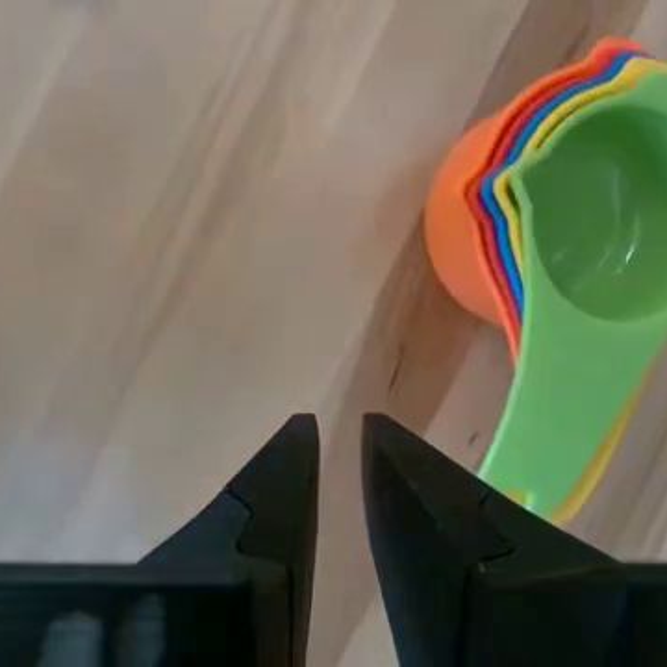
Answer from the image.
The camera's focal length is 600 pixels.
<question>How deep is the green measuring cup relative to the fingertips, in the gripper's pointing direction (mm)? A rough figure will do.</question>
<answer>Around 94 mm.</answer>
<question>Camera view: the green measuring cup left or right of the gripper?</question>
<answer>Right.</answer>
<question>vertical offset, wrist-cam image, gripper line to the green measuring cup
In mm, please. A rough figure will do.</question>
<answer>36 mm up.</answer>
